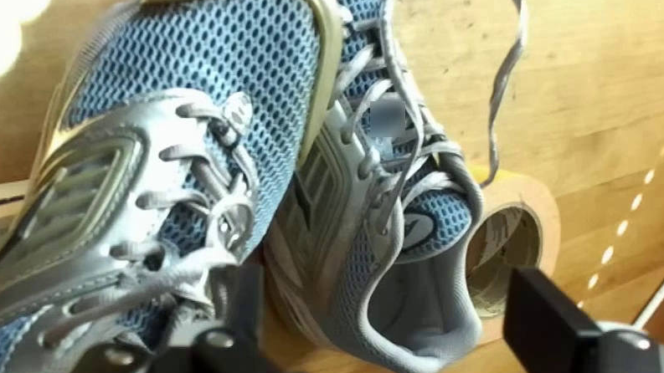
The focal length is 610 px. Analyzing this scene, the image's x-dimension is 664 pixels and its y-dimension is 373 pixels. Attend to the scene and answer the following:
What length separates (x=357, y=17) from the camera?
0.266 metres

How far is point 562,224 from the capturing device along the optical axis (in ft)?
1.737

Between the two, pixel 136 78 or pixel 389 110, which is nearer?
pixel 136 78

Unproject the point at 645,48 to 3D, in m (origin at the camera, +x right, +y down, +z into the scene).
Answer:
(0.253, -0.111, 0.539)

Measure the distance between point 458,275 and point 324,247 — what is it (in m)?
0.083

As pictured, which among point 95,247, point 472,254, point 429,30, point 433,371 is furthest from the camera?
point 472,254

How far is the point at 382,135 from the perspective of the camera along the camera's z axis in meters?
0.279

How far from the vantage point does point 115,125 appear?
0.188 m

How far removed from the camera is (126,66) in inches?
7.98

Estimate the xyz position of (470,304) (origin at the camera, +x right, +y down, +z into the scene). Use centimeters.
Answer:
(7.3, 6.4, 33.2)

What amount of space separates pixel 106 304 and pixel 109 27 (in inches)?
4.26

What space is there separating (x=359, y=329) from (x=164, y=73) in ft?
0.552

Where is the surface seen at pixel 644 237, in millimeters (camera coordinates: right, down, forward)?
(292, 49, 610)

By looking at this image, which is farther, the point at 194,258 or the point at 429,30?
the point at 429,30

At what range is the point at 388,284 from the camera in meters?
0.367

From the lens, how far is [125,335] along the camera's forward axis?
16.2 centimetres

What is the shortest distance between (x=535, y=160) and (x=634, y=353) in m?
0.387

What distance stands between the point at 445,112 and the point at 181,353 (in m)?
0.332

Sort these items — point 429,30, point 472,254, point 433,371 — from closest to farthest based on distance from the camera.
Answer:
point 433,371, point 429,30, point 472,254

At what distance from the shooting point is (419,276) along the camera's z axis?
347 millimetres

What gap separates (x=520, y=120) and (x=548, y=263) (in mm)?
106

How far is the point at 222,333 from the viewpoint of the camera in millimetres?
119
